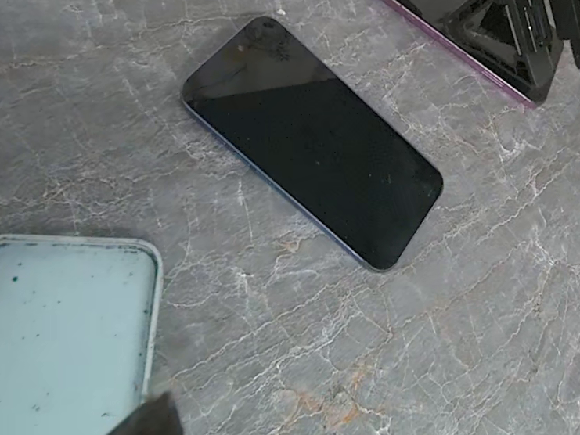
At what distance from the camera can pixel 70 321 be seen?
0.891 ft

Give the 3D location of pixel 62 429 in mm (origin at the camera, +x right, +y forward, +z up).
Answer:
(-86, 264, -77)

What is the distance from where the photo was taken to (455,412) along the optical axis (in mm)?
292

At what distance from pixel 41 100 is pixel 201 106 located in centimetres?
7.1

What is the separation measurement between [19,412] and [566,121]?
0.341 metres

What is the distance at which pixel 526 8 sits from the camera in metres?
0.250

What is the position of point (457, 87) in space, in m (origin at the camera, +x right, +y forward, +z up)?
(0.113, 0.335, 0.082)

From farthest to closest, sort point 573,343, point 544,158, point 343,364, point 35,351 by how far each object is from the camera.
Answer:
point 544,158, point 573,343, point 343,364, point 35,351

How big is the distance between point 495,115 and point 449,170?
56 mm

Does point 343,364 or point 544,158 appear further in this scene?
point 544,158

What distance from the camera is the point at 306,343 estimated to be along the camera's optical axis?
0.944 ft

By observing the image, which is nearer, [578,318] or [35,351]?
[35,351]

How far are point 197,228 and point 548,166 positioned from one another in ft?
0.749

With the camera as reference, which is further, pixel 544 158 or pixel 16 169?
pixel 544 158

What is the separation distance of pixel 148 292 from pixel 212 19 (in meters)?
0.144

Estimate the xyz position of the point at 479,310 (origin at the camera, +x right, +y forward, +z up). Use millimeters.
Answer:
(113, 306, -52)

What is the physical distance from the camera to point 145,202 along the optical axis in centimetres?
28.9

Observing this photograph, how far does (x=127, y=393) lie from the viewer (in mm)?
270

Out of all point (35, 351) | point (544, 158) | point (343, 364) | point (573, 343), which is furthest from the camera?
point (544, 158)

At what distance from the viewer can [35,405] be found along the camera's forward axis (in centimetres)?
26.4

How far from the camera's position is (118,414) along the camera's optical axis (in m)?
0.268

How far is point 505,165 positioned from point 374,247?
111mm

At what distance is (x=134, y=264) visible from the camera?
0.281 metres
